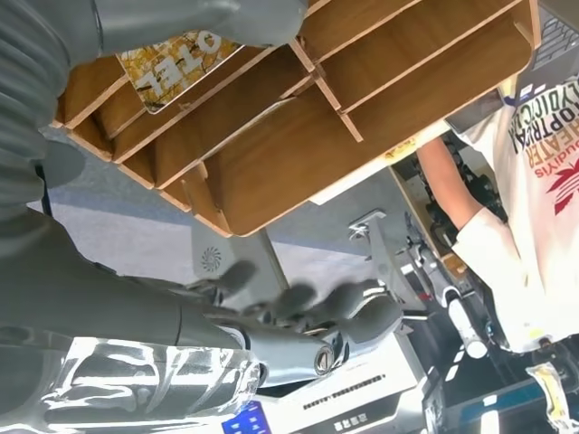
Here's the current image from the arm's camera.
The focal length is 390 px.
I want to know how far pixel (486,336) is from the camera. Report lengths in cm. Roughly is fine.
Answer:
187 cm
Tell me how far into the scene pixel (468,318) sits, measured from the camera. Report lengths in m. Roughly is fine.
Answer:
1.87 m
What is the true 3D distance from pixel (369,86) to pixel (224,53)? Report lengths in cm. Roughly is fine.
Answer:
8 cm
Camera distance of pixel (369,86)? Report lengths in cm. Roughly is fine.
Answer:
19 cm
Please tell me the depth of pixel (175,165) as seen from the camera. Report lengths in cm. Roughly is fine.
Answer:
21 cm
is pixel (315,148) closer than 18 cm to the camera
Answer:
no
